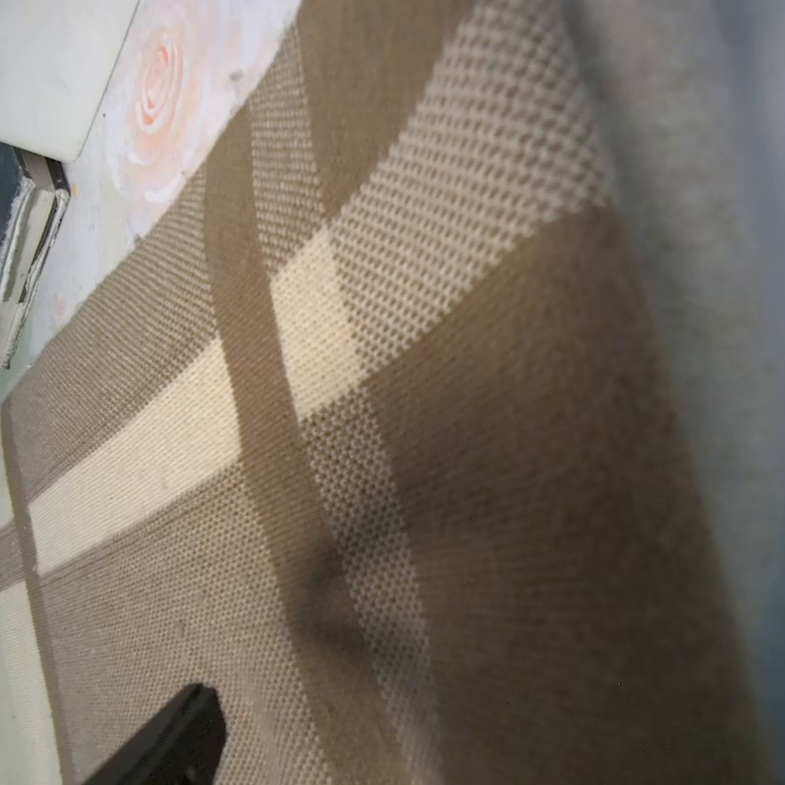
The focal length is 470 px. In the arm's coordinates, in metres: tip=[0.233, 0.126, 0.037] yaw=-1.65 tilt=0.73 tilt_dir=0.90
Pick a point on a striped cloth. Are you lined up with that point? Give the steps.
Striped cloth: at (328, 483)
Going straight down, the gripper lands at: (415, 695)
Error right in the image ~ -0.021 m
Error up in the image ~ 0.038 m
Image right, in the arm's axes = (cos(yaw), sin(yaw)) = (cos(-1.65), sin(-1.65)) = (-0.079, -0.997)
Image up, in the arm's axes = (-sin(yaw), cos(yaw)) = (0.997, -0.079)
Move = error right * image right + error up * image up = -0.021 * (-0.079, -0.997) + 0.038 * (0.997, -0.079) = (0.040, 0.018) m
Target = tip + move = (0.233, 0.126) + (0.040, 0.018) = (0.273, 0.144) m
Distance to move = sqrt(0.040**2 + 0.018**2) = 0.044 m
Lined up (within 0.02 m)? 0.044 >= 0.02, so no
